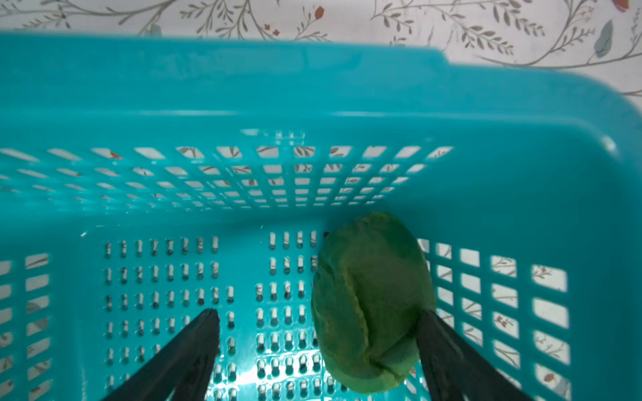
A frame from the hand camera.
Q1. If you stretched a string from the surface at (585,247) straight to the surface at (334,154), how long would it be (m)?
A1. around 0.076 meters

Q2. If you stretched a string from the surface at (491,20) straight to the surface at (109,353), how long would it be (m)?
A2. around 0.336 meters

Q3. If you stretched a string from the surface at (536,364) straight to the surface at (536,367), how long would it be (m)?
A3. around 0.001 meters

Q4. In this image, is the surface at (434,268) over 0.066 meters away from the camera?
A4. yes

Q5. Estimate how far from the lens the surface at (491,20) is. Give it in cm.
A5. around 16.9 centimeters

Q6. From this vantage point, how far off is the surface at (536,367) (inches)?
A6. around 3.2 inches

